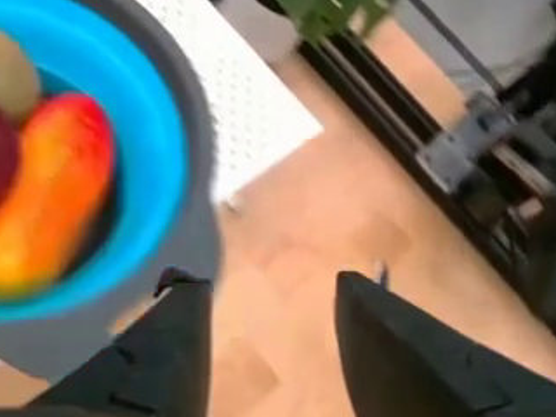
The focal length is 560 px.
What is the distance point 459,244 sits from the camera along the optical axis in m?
0.630

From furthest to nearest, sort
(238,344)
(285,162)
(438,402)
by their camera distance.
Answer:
(285,162) > (238,344) > (438,402)

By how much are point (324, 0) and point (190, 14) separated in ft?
0.390

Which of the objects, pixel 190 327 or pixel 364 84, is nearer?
pixel 190 327

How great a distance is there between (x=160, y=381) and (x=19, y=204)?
0.196 m

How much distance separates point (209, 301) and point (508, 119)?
69.7cm

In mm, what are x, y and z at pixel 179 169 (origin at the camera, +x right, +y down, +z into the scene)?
(-48, -19, 271)

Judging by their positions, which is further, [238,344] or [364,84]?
[364,84]

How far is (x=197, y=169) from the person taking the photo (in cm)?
25.6

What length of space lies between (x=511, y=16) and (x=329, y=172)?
2.421 m

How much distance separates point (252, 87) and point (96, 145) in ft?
0.542

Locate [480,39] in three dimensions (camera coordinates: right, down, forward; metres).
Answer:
(0.838, -0.712, 2.431)

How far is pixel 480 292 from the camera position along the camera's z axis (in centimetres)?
61.1

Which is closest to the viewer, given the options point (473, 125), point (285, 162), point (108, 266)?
point (108, 266)

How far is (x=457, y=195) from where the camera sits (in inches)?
25.02

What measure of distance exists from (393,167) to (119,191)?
405mm

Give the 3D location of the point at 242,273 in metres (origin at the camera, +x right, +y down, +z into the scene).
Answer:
(-0.033, 0.057, 0.494)

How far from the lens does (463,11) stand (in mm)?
2483

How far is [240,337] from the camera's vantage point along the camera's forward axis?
0.467m

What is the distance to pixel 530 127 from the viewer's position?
404 millimetres

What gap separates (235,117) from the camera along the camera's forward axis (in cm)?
38.8

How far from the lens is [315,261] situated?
536 mm
